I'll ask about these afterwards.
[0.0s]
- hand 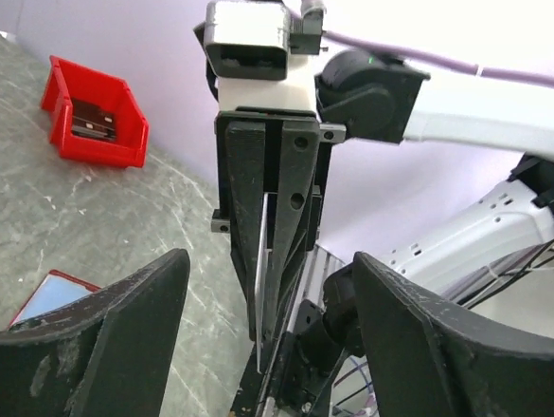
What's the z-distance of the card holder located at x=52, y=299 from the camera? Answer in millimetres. 359 mm
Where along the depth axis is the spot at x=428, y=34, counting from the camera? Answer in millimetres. 564 mm
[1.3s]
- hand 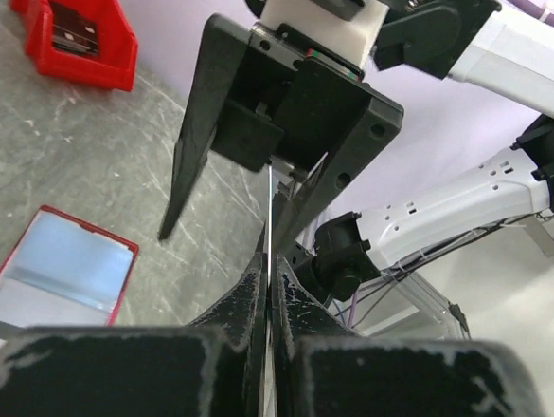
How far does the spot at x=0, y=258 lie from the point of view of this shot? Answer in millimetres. 316 mm
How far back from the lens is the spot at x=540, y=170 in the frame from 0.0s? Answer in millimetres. 367 mm
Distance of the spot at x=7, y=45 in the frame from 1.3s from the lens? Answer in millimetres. 462 mm
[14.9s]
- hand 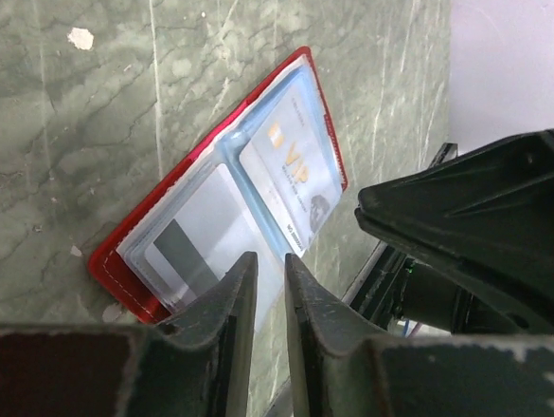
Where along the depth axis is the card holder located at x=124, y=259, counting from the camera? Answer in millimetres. 131 mm
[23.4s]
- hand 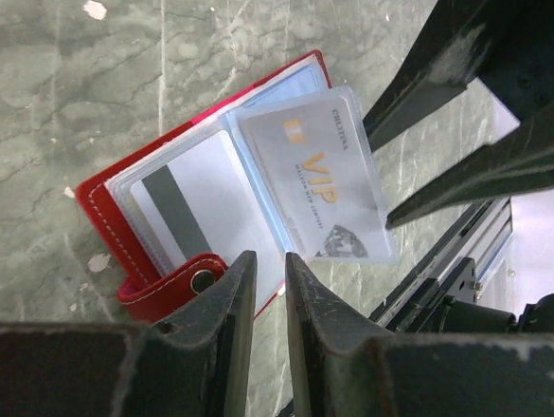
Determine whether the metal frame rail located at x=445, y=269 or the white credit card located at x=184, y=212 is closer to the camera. The white credit card
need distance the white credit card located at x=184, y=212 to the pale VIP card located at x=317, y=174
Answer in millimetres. 61 mm
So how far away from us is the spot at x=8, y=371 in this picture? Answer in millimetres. 31 mm
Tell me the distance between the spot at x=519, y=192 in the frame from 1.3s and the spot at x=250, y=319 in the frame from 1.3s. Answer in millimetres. 388 mm
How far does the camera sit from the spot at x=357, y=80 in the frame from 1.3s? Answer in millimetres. 193 mm
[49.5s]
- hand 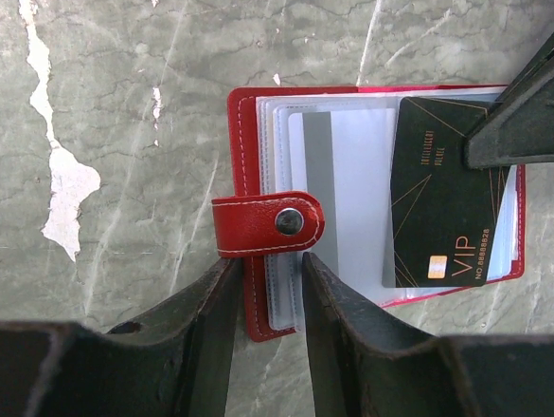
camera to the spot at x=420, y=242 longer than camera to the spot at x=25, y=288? Yes
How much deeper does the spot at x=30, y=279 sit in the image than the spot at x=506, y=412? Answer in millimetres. 90 mm
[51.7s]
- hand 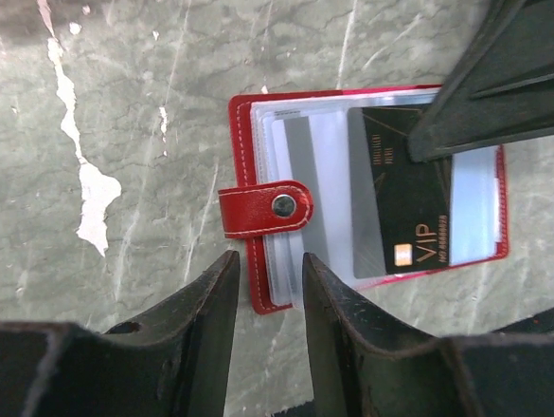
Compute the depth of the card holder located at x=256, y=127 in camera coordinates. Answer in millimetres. 169 mm
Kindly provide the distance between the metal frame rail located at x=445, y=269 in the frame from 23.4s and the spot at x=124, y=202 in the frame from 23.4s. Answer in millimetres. 354 mm
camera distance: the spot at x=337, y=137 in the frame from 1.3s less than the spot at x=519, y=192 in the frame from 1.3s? Yes
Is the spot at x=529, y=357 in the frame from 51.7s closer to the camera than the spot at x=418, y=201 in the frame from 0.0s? Yes
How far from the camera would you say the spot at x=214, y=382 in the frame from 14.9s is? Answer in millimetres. 51 mm
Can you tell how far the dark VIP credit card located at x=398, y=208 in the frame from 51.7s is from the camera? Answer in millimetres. 189 mm
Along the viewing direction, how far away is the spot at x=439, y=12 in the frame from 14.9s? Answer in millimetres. 423 mm
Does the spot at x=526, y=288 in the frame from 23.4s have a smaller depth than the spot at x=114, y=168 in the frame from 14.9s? No
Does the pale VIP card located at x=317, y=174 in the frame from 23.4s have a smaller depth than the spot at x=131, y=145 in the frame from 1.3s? Yes
